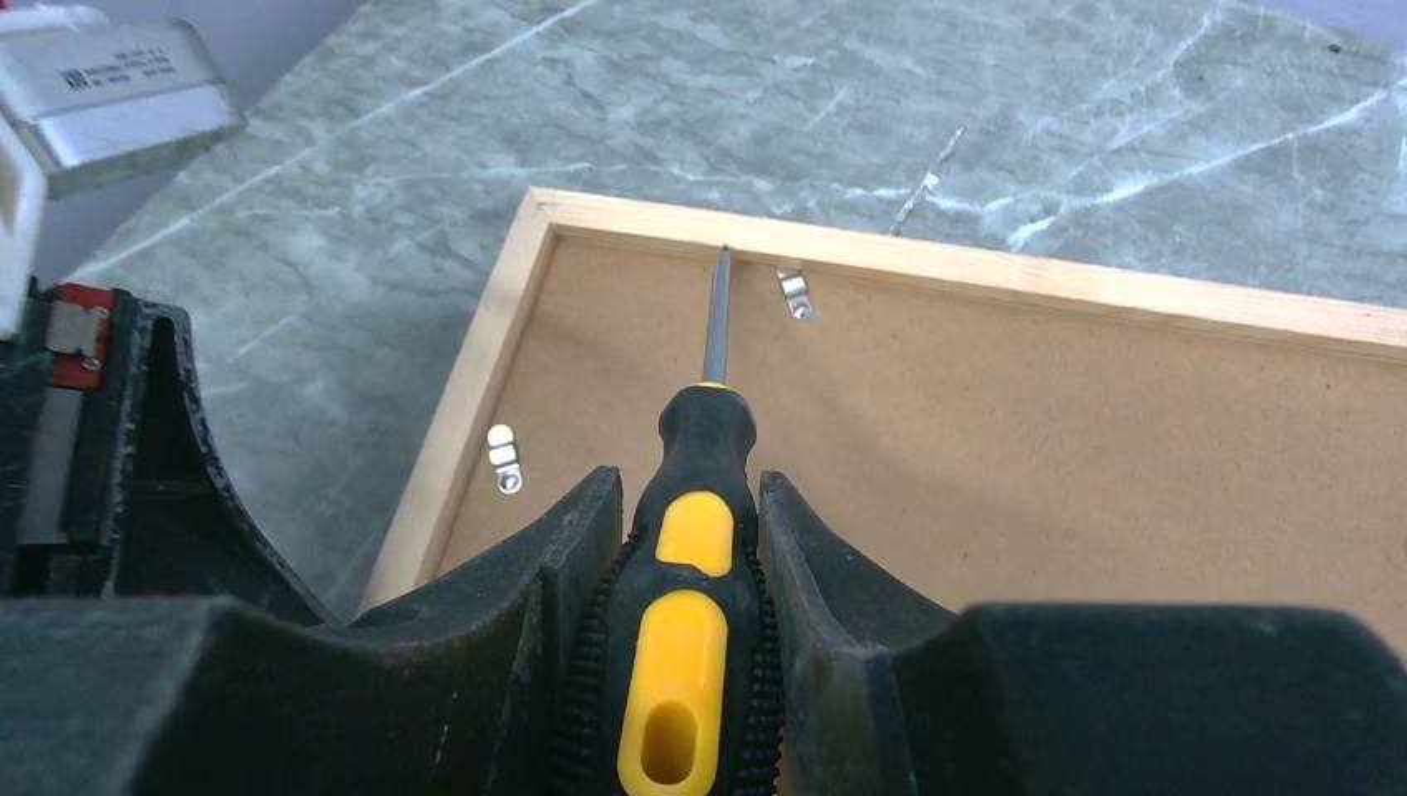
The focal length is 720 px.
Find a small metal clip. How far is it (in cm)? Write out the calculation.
Position in the image: (505, 463)
Edges: (496, 425), (511, 493)
Apparent size = sqrt((511 - 496)^2 + (493 - 425)^2) = 70 px
Physical size: about 2.4 cm
Distance = focal length * physical size / apparent size = 720 * 2.4 / 70 = 24.7 cm
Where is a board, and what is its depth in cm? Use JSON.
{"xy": [1062, 430], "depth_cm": 22.4}
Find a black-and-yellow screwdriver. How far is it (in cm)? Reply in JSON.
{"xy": [671, 689], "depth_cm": 8.9}
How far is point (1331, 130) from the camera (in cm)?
27.1
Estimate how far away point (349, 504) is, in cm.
24.6
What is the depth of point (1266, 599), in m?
0.201
